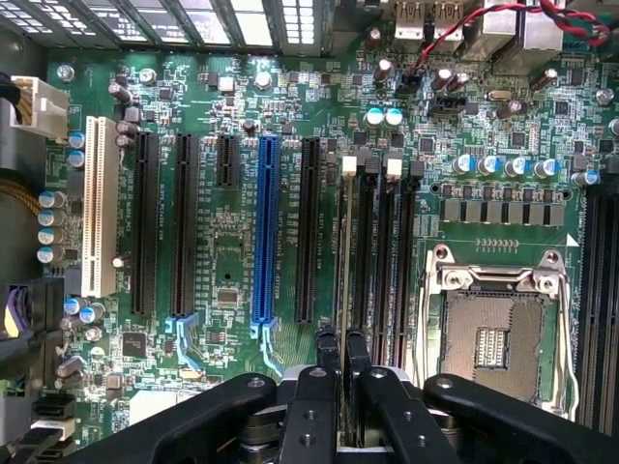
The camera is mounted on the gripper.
Distance of the green motherboard seen at [217, 262] from the lens?
1: 3.6 inches
2: 7.7 inches
-> 2
please estimate depth for the spot at pixel [488, 329]
1: 4.8 inches
2: 7.6 inches
3: 3.1 inches
4: 2.0 inches
-> 2
Depth of the open processor socket seen at [498, 333] from the viewer?
1: 7.6 inches
2: 4.6 inches
-> 1
From the camera, how far is the spot at pixel [116, 111]?
1: 7.5 inches
2: 15.4 inches
-> 1
How far does the camera sit from the spot at pixel [397, 51]?
1: 7.4 inches
2: 11.2 inches
3: 16.9 inches
4: 4.9 inches
-> 1
Compute the depth of the spot at pixel [485, 324] in camera coordinates.
1: 7.6 inches
2: 14.7 inches
3: 28.4 inches
4: 3.9 inches
-> 1
